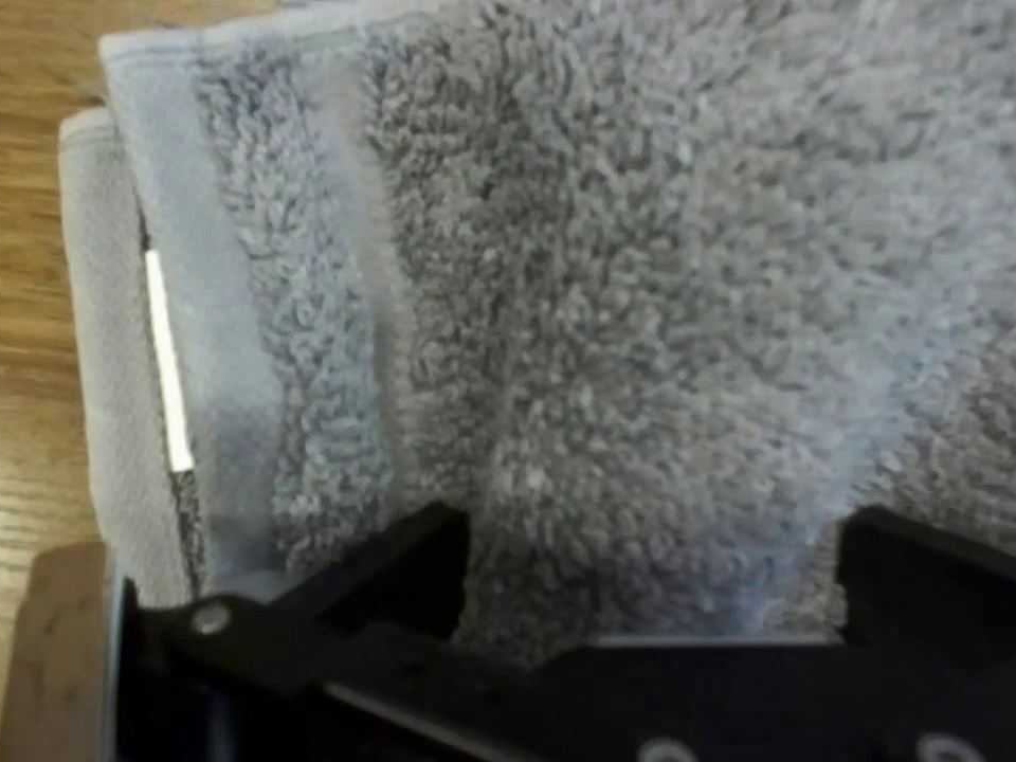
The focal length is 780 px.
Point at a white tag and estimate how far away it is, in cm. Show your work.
Location: (165, 356)
Edge pixels: (147, 250), (182, 471)
Size in pixels = sqrt((182 - 147)**2 + (471 - 250)**2) = 224 px
True size ~ 4.1 cm
Distance = focal length * true size / size in pixels = 780 * 4.1 / 224 = 14.3 cm
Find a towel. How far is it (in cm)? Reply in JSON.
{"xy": [658, 276], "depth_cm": 12.9}
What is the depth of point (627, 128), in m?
0.127
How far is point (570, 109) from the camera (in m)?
0.128
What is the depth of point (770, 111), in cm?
12.7
